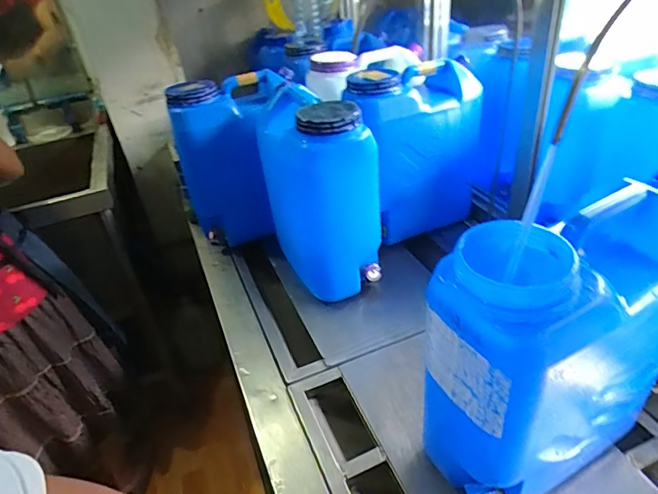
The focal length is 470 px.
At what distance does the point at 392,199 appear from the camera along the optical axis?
1.050 metres

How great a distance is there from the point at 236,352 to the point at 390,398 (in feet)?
1.034

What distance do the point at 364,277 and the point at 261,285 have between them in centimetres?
28.7

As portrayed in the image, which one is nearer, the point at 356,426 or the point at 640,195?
the point at 640,195

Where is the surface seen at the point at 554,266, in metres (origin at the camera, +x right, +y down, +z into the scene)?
(0.241, 0.021, 0.499)

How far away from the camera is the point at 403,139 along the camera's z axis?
39.74 inches

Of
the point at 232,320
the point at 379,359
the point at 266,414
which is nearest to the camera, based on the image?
the point at 266,414

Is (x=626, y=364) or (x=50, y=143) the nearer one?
(x=626, y=364)

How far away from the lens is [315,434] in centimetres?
79.6

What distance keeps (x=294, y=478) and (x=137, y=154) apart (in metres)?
1.192

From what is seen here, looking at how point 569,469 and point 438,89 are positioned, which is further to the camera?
point 438,89

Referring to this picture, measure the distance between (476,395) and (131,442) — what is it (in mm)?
1023

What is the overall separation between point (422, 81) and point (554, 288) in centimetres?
81.3

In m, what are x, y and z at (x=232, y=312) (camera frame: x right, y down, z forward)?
(-0.215, 0.147, 1.038)

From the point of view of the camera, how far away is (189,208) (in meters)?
1.474

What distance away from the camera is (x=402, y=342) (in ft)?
3.024

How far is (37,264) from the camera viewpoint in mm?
984

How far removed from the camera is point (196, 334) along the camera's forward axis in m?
1.534

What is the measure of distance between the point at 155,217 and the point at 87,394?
0.718 m

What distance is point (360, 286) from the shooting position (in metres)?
1.030

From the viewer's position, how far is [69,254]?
3.794ft

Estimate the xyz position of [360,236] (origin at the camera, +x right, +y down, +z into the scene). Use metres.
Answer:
(0.064, -0.021, 0.961)

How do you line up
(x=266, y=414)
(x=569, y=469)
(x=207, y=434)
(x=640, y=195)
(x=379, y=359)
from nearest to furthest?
1. (x=640, y=195)
2. (x=569, y=469)
3. (x=266, y=414)
4. (x=379, y=359)
5. (x=207, y=434)
